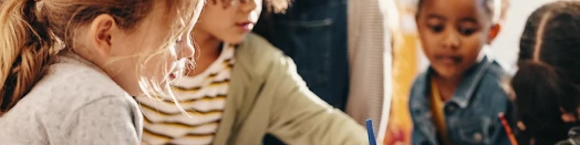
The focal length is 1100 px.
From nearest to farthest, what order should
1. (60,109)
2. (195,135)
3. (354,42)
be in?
1. (60,109)
2. (195,135)
3. (354,42)

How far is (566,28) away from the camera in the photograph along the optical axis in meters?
2.03

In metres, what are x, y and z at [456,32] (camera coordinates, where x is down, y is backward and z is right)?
(-0.09, -2.36, 0.36)

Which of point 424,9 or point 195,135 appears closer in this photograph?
point 195,135

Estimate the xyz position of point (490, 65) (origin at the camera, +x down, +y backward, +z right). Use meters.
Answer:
(-0.01, -2.38, 0.43)

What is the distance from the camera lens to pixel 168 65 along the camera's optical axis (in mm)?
1265

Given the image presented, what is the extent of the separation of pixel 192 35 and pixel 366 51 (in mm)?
526

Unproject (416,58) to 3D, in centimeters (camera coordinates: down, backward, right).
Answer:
(-8, -640, 73)

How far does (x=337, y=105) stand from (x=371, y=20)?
19cm

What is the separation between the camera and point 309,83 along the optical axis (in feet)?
7.36

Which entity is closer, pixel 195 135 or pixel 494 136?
pixel 195 135

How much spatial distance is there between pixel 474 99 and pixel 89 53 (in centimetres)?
129

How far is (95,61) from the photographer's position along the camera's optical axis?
1212 mm

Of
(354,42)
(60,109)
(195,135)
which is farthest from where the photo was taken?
(354,42)

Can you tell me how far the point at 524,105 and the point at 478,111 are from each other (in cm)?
28

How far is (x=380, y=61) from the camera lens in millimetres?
2220

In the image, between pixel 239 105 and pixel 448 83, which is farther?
pixel 448 83

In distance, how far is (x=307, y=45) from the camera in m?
2.23

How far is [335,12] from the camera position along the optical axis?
88.5 inches

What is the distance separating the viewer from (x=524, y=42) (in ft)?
6.93

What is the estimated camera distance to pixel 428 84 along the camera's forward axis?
2.52 m

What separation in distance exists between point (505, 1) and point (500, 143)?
0.46 metres

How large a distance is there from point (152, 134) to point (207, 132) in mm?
92
